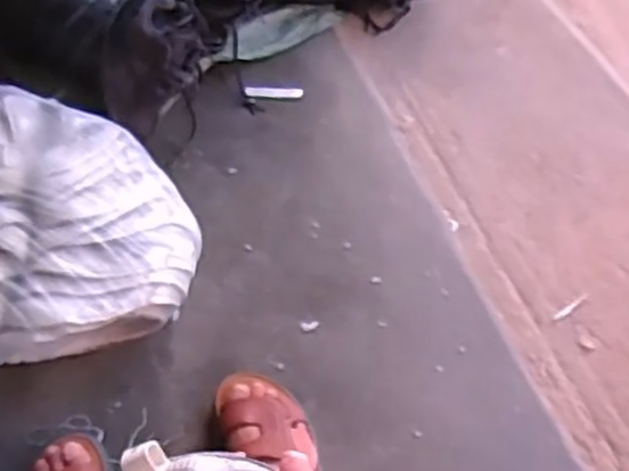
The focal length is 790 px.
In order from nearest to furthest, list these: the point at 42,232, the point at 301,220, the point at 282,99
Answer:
the point at 42,232 → the point at 301,220 → the point at 282,99

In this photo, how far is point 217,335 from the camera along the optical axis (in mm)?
993

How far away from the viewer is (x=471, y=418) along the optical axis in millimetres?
929

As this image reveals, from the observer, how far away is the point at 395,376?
3.165 feet

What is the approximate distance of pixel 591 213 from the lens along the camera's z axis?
3.704 feet

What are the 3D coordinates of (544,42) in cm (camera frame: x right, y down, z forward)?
(36.1, -30.5, 134.2)

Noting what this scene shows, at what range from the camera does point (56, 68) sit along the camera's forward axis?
114.1 cm

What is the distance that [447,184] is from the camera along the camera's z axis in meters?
1.157

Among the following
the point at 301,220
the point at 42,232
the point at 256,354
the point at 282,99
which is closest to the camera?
the point at 42,232

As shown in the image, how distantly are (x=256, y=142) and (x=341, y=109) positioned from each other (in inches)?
5.59

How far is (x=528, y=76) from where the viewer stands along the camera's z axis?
1.299m

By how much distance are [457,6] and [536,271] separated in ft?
1.696

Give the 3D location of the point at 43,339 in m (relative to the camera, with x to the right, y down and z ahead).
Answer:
(-0.299, 0.115, 0.840)

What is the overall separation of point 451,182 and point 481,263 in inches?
5.33

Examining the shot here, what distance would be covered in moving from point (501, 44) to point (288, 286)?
1.875ft

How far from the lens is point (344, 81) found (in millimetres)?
1258

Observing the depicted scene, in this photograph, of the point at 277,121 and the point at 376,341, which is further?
the point at 277,121

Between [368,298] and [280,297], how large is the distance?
11.3cm

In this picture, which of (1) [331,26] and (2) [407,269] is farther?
(1) [331,26]

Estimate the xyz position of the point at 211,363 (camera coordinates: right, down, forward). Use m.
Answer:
(-0.130, 0.160, 0.968)

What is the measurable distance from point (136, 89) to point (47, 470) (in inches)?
20.67

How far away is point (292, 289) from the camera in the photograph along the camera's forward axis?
104.2 centimetres

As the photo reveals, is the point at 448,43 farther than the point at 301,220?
Yes
